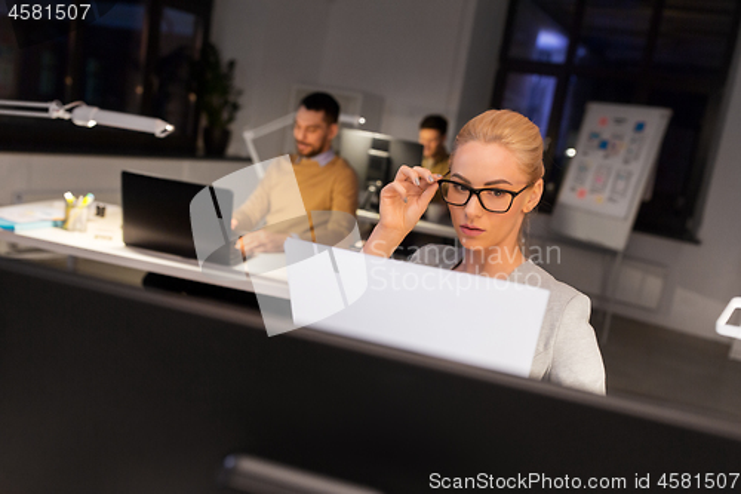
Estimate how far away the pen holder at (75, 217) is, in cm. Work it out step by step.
Opposite edges: (75, 206), (75, 231)
True size ≈ 9.7 cm
Size in the image = 231 - 206 = 25 px
Focal length ≈ 630 px
Depth = focal length × true size / size in the image = 630 × 9.7 / 25 = 244.4 cm
